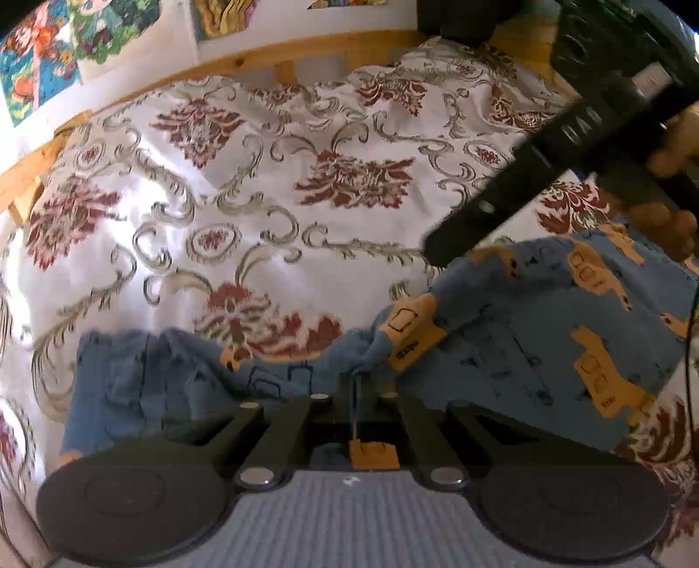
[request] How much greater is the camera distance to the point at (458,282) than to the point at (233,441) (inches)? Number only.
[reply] 4.8
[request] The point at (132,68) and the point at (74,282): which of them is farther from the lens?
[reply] point at (132,68)
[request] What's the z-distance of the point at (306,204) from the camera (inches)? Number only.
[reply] 14.7
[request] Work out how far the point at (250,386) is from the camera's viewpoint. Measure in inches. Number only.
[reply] 6.8
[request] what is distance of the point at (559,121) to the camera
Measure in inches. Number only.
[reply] 3.6
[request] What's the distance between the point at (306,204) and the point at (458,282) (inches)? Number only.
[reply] 9.5
